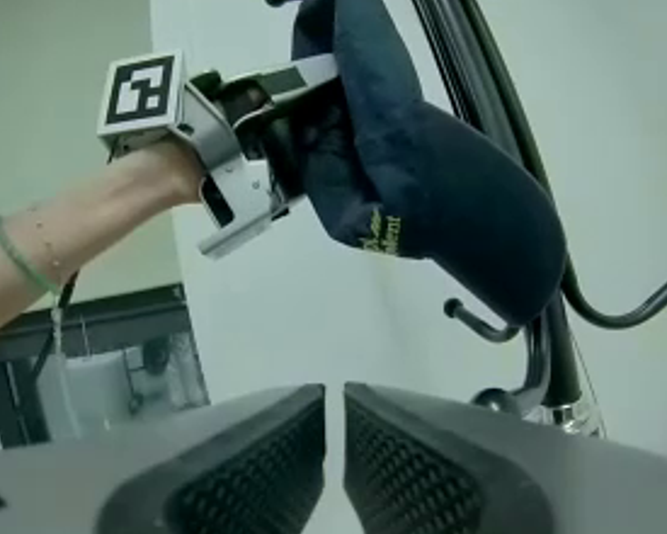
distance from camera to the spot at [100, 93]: 92 centimetres
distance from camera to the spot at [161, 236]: 96 centimetres
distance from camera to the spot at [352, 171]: 26 centimetres
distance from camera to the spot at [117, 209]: 24 centimetres
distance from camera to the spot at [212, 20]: 79 centimetres
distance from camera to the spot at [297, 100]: 25 centimetres
